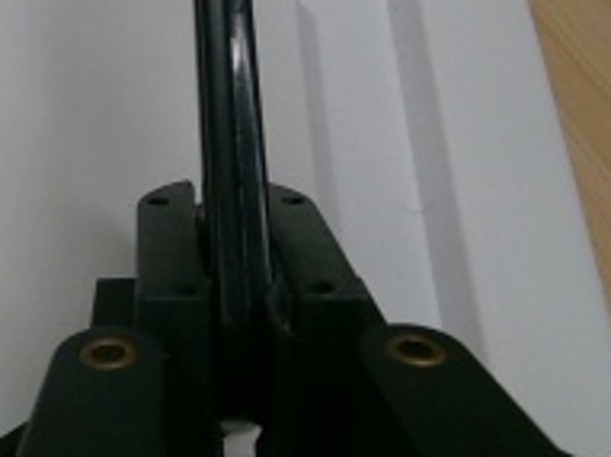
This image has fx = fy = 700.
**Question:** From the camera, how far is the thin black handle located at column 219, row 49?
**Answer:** 0.087 m

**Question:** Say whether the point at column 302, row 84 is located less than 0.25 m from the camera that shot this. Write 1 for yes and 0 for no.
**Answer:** 1

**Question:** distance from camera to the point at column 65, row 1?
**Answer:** 0.158 m

